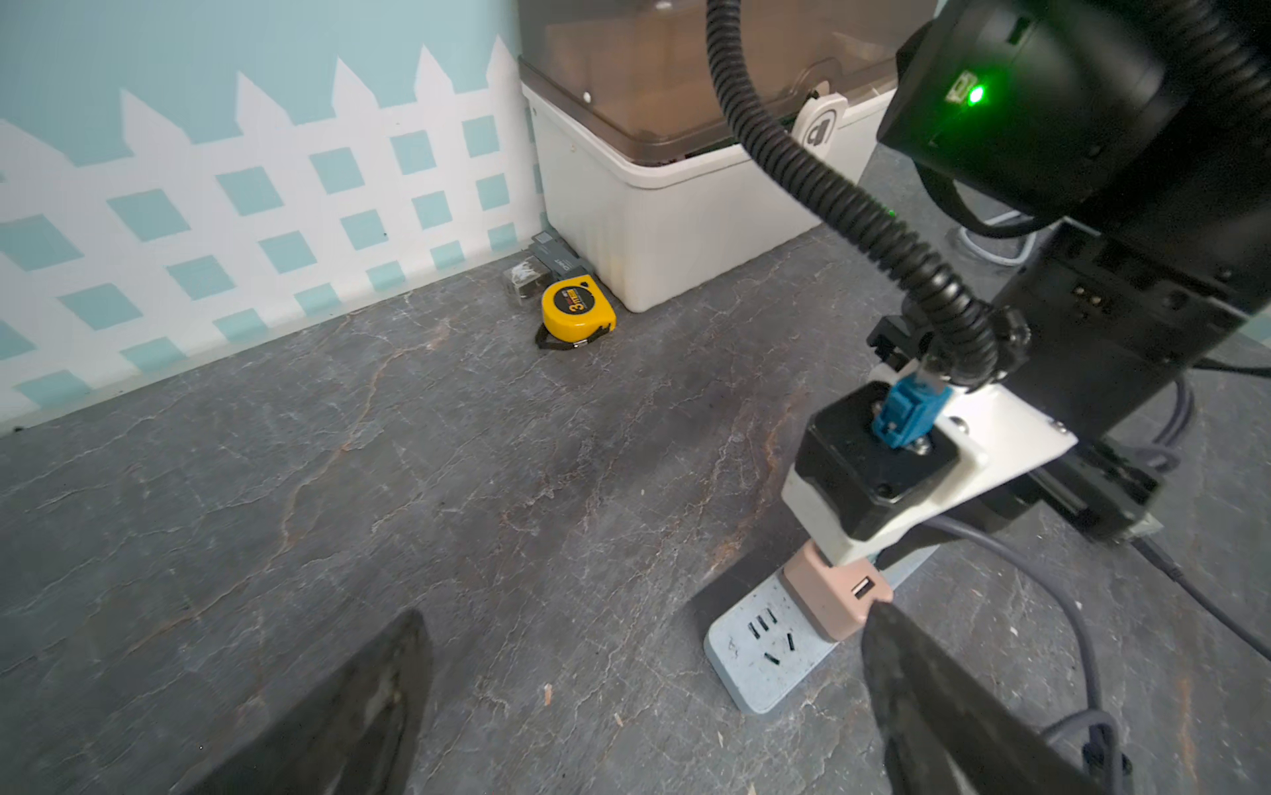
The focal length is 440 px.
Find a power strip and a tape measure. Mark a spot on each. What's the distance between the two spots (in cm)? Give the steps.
Power strip: at (765, 647), depth: about 23.4 cm
Tape measure: at (580, 318), depth: about 36.3 cm
Gap in the image plane: about 21.4 cm
Depth gap = 36.3 - 23.4 = 12.9 cm
Straight-line distance = sqrt(gap in the image plane^2 + depth gap^2) = sqrt(21.4^2 + 12.9^2) = 25.0 cm
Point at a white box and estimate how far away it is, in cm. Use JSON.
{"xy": [668, 224], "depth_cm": 33.5}
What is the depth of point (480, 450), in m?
0.318
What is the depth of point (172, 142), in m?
0.293
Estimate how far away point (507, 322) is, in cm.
39.2
